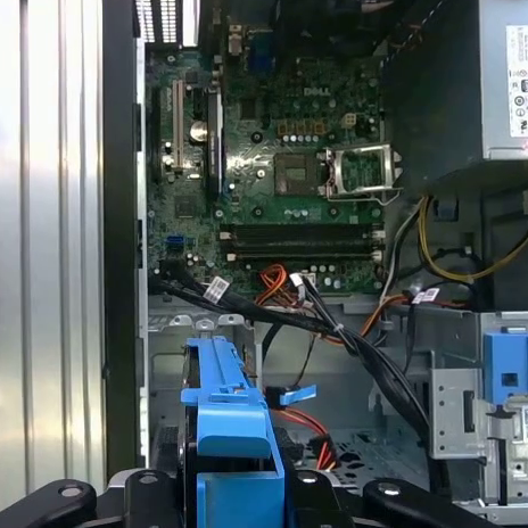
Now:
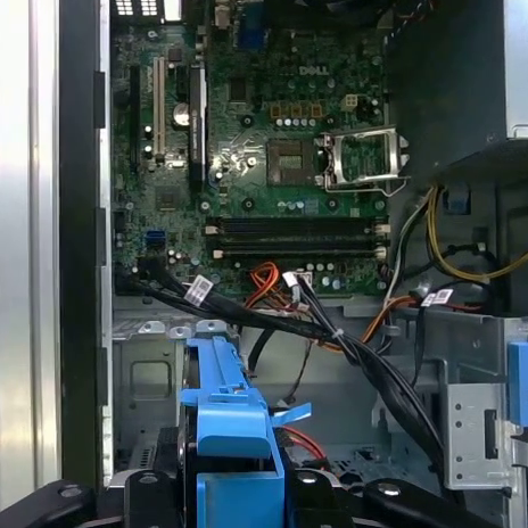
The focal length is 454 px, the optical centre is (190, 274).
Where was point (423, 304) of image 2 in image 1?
[414, 301]
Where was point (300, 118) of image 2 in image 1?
[305, 135]
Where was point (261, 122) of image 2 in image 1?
[269, 138]
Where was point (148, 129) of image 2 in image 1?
[168, 144]
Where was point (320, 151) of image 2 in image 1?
[322, 164]
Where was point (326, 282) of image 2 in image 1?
[327, 282]
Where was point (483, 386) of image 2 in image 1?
[462, 371]
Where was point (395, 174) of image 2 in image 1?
[389, 186]
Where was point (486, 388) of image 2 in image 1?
[465, 373]
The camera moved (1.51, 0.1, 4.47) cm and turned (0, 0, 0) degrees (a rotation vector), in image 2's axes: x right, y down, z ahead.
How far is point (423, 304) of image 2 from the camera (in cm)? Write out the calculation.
Match in image 1: (414, 301)
Lens distortion: small
With the camera's turn undone = (414, 301) rotated by (0, 0, 0) degrees = (414, 301)
Parallax in x = 414 - 423 = -9 px, too small to triangulate
Depth ≈ 33.2 cm
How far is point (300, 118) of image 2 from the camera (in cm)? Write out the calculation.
Match in image 1: (305, 135)
Lens distortion: small
With the camera's turn undone = (305, 135) rotated by (0, 0, 0) degrees = (305, 135)
Parallax in y = 135 - 118 = 17 px
Pixels from centre = 135 - 274 = -139 px
Depth = (focal length · move down - pixels from centre · move ahead) / parallax = (454 · 0.1 - (-139) · 4.47) / 17 = (45.4 - (-621.33)) / 17 = 666.73 / 17 = 39.2 cm
